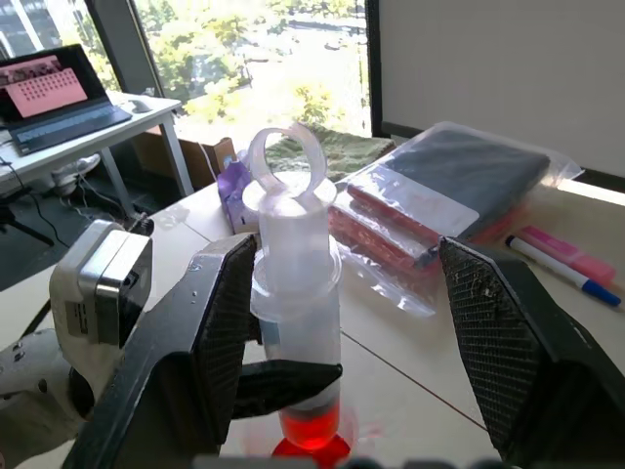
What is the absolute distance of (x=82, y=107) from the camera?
1.30 m

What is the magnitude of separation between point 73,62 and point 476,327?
154.2 cm

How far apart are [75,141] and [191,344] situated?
4.114ft

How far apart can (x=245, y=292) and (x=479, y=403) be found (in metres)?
0.06

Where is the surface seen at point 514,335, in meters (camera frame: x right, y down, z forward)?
(0.036, 0.018, 0.066)

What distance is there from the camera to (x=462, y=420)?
0.30m

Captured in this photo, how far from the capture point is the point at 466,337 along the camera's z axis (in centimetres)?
8.4

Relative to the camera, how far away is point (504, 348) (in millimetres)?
69

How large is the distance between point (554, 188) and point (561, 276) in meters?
0.15

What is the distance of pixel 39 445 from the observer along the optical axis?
20.8 cm

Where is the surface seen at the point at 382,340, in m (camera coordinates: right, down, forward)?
(0.074, 0.104, 0.376)

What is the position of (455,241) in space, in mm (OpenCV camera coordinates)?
(38, 2, 99)

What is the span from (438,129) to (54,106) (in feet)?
4.11

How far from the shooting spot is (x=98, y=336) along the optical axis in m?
0.17

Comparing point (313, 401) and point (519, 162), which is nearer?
point (313, 401)

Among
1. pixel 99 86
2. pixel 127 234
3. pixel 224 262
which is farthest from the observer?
pixel 99 86

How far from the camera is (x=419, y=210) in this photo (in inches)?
17.01

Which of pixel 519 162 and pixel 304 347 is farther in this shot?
pixel 519 162

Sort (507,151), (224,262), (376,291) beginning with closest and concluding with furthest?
(224,262) < (376,291) < (507,151)

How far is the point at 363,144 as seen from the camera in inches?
27.39

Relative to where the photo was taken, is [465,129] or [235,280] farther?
[465,129]

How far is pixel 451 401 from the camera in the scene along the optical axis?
1.047 ft

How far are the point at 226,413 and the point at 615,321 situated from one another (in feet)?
1.36
